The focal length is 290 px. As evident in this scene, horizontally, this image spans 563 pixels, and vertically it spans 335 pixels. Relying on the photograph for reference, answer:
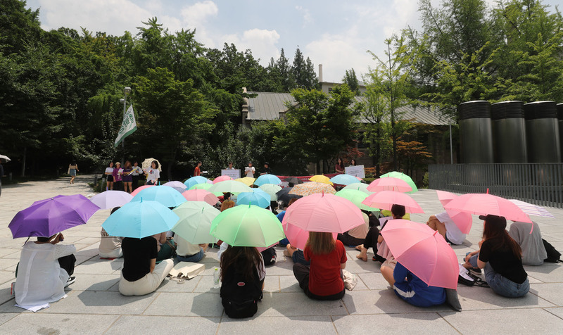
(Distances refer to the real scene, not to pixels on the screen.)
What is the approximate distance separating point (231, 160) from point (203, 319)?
23340mm

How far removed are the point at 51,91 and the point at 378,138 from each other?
29.2 metres

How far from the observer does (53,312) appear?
4125 mm

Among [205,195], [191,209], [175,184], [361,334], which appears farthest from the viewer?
[175,184]

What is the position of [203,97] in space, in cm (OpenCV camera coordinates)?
(-697, -622, 2584)

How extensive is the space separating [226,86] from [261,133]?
8.89m

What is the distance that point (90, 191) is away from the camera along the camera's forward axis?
20391mm

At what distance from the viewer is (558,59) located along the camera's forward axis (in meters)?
27.3

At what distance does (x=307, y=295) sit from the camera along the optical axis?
4648 millimetres

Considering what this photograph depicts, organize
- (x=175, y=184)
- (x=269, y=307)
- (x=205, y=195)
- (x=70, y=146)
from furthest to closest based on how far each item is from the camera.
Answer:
(x=70, y=146)
(x=175, y=184)
(x=205, y=195)
(x=269, y=307)

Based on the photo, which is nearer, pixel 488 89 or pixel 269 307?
pixel 269 307

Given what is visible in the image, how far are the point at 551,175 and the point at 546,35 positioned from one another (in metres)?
18.1

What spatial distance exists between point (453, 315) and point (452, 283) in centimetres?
88

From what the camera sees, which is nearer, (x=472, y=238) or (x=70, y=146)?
(x=472, y=238)

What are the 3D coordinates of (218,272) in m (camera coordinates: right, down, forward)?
(-1.15, 1.91, 5.33)

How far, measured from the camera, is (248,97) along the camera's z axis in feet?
120

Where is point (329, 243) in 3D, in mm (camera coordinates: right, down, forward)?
(704, 1104, 4246)

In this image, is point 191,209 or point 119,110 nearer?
point 191,209

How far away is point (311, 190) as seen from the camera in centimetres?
779

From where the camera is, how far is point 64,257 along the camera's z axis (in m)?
4.97

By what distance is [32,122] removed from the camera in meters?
24.5

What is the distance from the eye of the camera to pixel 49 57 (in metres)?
30.0

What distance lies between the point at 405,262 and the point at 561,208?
551 inches
